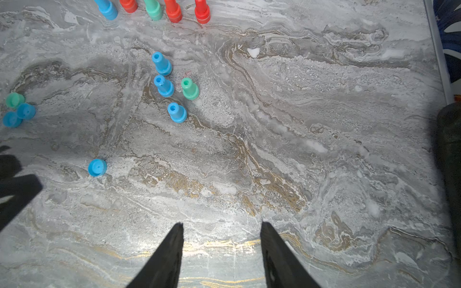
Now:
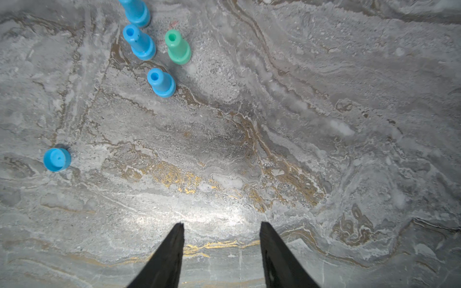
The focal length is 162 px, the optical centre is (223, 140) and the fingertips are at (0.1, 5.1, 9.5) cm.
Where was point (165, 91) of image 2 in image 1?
[179, 118]
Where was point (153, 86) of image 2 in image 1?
[170, 114]
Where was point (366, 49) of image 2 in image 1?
[331, 86]
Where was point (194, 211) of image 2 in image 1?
[197, 212]
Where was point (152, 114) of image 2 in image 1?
[168, 135]
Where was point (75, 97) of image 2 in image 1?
[115, 122]
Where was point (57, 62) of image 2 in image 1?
[106, 99]
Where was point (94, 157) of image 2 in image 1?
[123, 166]
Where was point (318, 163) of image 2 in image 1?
[298, 175]
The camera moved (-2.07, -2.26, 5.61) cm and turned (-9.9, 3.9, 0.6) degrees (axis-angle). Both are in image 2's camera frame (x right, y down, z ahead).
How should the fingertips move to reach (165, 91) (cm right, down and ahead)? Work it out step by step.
Match in image 1: (179, 118)
Lens distortion: small
Corrected for the turn = (179, 118) rotated by (9.9, -3.9, -0.6) degrees = (164, 88)
Parallax in y = 88 - 91 = -3 px, too small to triangulate
Depth ≈ 18.1 cm
Right of the camera ≈ -6.5 cm
Down from the camera ≈ -5.2 cm
From the fingertips = (right, down, depth) - fingertips = (-6.5, -5.2, 18.1) - (0.1, 5.1, 9.5) = (-6.6, -10.3, 8.6) cm
Is that point where the fingertips would close? no
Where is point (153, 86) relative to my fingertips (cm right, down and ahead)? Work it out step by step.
Match in image 1: (170, 114)
Lens distortion: small
Corrected for the turn = (170, 114) rotated by (9.9, -3.9, -0.6) degrees = (154, 84)
Parallax in y = 84 - 86 = -2 px, too small to triangulate
Depth ≈ 16.6 cm
Right of the camera ≈ -7.2 cm
Down from the camera ≈ -5.2 cm
From the fingertips = (right, down, depth) - fingertips = (-7.2, -5.2, 16.6) - (0.1, 5.1, 9.5) = (-7.3, -10.3, 7.1) cm
Is that point where the fingertips would close? no
